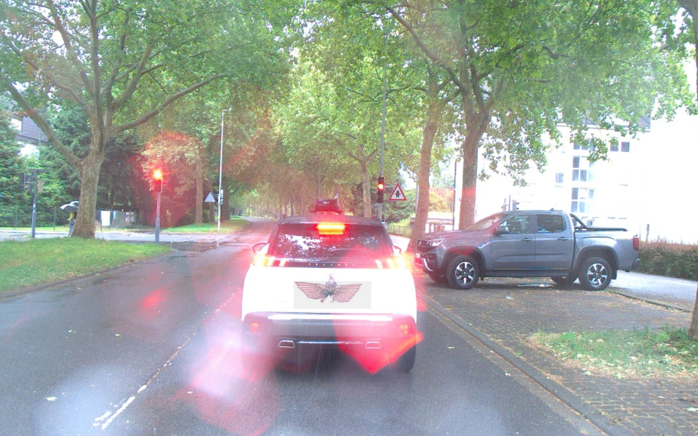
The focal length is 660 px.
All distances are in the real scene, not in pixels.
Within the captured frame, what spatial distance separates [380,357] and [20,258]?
14.2 m

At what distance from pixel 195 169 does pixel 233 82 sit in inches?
1245

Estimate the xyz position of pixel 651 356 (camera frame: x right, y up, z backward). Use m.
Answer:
(3.22, -1.41, -7.00)

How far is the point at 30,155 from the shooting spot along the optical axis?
58.5 metres

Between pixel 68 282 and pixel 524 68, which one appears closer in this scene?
pixel 68 282

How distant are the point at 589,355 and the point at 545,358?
0.46 m

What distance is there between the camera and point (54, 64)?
98.7 feet

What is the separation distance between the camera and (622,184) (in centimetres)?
5602

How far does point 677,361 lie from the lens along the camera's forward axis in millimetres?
7019

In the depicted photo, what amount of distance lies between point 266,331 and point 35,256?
14116mm

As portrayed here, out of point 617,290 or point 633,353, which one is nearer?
point 633,353

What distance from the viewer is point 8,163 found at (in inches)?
1901

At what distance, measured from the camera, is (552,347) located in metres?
7.87

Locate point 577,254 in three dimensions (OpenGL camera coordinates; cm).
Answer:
(537, -82, -1547)

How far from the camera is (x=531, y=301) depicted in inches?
509

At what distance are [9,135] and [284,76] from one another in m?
27.7

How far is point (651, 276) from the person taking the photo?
755 inches

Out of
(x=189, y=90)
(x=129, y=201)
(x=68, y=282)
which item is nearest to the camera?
(x=68, y=282)

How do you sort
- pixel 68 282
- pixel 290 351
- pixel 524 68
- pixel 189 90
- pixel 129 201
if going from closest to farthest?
pixel 290 351, pixel 68 282, pixel 524 68, pixel 189 90, pixel 129 201

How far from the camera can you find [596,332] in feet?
27.5

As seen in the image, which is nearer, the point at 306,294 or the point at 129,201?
the point at 306,294

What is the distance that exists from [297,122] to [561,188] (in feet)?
77.1

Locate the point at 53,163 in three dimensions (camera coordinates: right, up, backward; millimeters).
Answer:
(-24471, 4288, -54129)
